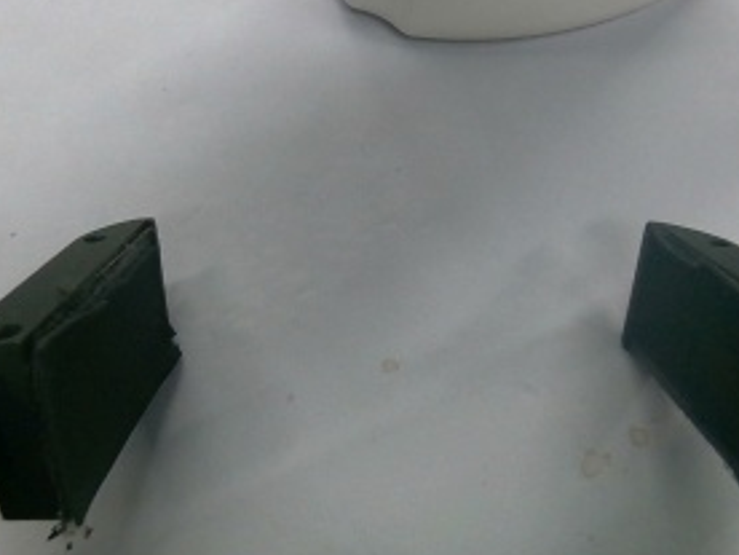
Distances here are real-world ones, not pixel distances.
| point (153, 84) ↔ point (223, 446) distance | 7.8cm |
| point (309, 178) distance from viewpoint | 11.5cm |
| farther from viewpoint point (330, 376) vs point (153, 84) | point (153, 84) |
